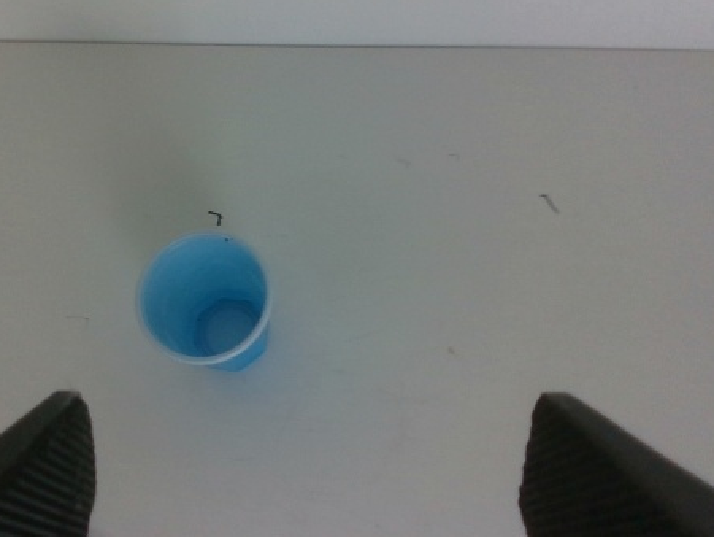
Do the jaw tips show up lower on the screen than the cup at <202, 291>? Yes
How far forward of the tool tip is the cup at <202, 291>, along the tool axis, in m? 0.287 m
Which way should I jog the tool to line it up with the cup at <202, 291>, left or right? Left
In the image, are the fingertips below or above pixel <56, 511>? Above
